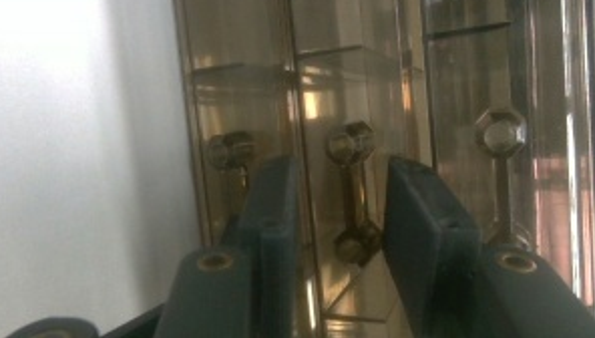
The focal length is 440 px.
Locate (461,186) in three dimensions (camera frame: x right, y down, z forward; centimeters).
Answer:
(3.6, 0.4, 9.5)

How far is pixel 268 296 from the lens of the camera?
0.241 ft

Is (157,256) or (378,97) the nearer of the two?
(378,97)

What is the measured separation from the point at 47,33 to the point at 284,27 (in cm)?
5.2

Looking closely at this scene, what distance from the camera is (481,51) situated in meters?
0.09

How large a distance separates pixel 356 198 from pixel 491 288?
42 mm

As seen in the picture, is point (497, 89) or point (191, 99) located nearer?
point (497, 89)

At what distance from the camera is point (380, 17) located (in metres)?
0.10

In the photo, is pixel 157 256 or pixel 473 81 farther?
pixel 157 256

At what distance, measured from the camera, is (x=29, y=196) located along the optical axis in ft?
0.29

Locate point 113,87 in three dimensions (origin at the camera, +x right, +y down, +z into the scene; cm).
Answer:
(-4.6, -2.1, 11.0)

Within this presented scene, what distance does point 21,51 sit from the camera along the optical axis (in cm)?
8.9

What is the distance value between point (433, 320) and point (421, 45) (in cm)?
5.7

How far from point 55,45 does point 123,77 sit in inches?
0.75

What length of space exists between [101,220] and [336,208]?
5.7 centimetres

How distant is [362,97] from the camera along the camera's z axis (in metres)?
0.10

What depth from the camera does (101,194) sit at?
106 mm

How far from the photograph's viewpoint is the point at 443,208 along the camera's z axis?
0.255ft

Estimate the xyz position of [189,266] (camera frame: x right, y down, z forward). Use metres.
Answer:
(-0.016, 0.015, 0.067)

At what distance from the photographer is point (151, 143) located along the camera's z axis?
0.397 feet

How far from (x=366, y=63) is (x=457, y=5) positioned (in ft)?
0.07
